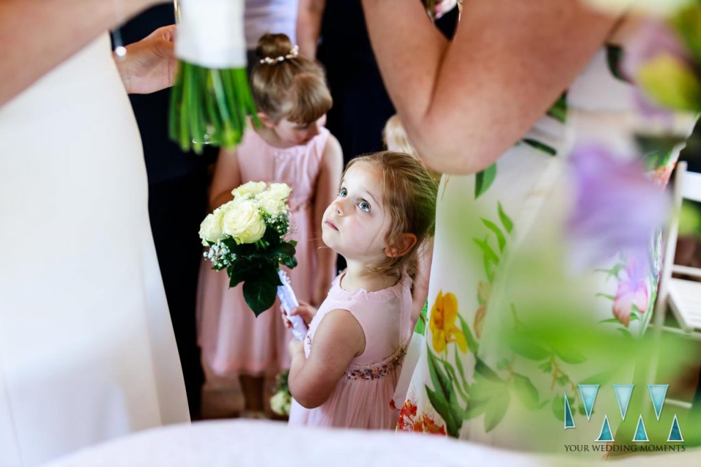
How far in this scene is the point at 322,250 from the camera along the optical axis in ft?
3.94

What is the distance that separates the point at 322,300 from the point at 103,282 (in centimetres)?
54

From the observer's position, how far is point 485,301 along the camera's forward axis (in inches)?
31.1

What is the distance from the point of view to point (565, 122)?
691 millimetres

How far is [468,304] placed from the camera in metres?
0.82

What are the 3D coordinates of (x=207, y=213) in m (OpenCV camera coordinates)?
(-0.22, -0.03, 1.04)

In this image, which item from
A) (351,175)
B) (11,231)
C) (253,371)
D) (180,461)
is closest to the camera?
(180,461)

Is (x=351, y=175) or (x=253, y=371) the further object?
(x=253, y=371)

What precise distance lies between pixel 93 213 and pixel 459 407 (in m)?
0.51

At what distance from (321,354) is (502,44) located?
1.93ft

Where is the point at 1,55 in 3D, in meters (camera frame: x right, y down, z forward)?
(-0.34, -0.17, 0.64)

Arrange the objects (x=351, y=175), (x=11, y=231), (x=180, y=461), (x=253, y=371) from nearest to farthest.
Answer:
(x=180, y=461), (x=11, y=231), (x=351, y=175), (x=253, y=371)

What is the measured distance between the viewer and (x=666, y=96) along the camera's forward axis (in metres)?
0.57

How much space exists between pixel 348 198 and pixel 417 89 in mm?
383

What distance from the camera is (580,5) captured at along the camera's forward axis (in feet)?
1.98

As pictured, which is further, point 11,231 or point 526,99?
point 11,231

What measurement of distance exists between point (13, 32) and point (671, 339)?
744 millimetres

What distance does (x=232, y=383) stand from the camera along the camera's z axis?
56.2 inches

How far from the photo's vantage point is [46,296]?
0.79 meters

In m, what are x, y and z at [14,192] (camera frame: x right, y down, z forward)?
(-0.38, -0.05, 0.75)

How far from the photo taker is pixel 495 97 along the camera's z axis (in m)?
0.62

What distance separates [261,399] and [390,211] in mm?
606

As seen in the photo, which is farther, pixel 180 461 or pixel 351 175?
pixel 351 175
